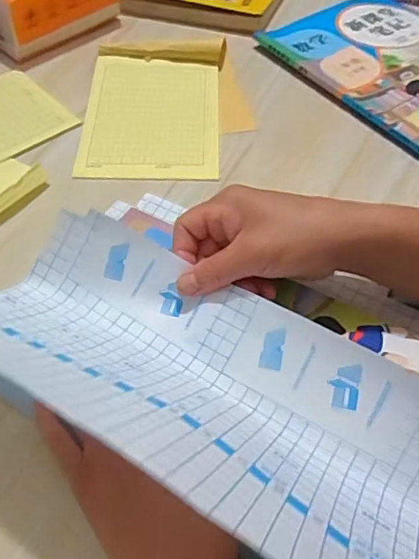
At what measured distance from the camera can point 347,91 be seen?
52.2cm

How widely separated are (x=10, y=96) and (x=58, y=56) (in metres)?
0.090

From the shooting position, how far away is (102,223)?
341mm

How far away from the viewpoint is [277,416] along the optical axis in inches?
11.95

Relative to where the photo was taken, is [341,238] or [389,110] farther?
[389,110]

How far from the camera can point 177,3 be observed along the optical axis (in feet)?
2.015

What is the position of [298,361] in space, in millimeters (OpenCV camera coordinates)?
(52, 50, 309)

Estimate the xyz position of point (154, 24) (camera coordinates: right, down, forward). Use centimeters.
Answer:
(-6.9, -31.0, 63.0)

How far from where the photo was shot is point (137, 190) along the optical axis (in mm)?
450

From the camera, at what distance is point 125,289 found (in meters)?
0.348

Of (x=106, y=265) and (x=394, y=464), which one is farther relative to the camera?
(x=106, y=265)

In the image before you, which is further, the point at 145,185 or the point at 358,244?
the point at 145,185

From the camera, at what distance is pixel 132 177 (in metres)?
0.445

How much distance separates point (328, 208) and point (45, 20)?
41.2cm

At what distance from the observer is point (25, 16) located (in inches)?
20.80

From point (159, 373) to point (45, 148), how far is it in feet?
0.898

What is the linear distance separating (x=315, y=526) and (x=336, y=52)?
1.647 feet

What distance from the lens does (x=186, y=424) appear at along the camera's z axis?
0.772ft

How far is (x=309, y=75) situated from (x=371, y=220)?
277mm

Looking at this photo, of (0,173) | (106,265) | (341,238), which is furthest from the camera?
(0,173)

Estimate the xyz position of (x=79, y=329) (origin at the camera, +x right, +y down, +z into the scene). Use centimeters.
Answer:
(-8.6, 3.3, 32.2)

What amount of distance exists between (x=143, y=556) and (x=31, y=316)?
0.166 metres

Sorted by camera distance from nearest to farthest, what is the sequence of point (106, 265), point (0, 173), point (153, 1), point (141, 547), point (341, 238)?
point (141, 547)
point (341, 238)
point (106, 265)
point (0, 173)
point (153, 1)
